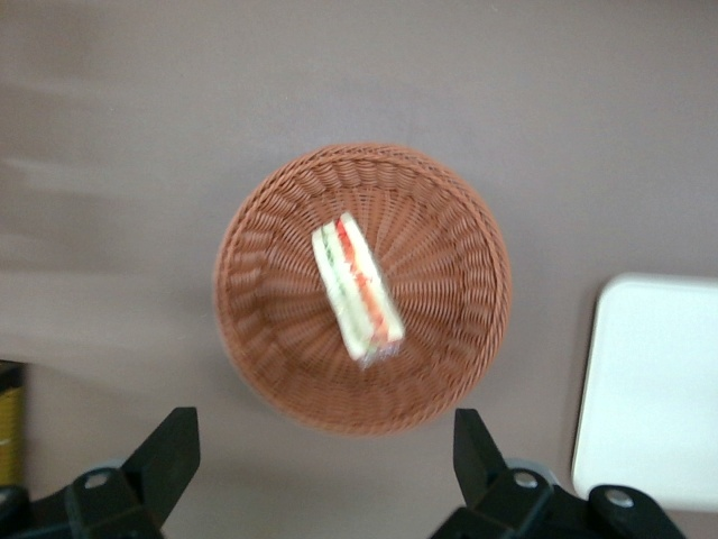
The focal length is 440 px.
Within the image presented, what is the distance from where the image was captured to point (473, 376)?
443 mm

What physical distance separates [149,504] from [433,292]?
38.5 centimetres

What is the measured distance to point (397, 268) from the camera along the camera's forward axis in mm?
466

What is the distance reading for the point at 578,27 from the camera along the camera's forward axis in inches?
17.95

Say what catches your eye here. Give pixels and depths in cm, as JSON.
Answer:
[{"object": "tray", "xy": [656, 393], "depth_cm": 50.4}, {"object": "sandwich", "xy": [357, 286], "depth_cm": 39.0}, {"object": "basket", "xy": [449, 225], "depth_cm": 45.8}]

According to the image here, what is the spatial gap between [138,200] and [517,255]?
0.420m

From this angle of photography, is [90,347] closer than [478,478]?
No

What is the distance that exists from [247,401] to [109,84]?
1.224 ft

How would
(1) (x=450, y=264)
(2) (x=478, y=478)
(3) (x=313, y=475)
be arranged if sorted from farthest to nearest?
(3) (x=313, y=475) > (1) (x=450, y=264) > (2) (x=478, y=478)

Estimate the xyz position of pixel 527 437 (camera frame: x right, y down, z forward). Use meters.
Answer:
(0.196, 0.191, 0.511)

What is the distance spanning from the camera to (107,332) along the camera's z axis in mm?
487

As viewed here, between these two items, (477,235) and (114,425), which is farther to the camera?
(114,425)

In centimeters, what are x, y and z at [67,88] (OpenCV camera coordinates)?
(-30.9, -19.6, 45.4)

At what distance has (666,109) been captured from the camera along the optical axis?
1.535 ft

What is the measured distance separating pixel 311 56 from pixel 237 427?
41.9cm

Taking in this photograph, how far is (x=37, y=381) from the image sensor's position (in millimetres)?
492

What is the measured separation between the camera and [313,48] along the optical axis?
45.4 centimetres

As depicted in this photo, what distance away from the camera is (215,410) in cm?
50.1
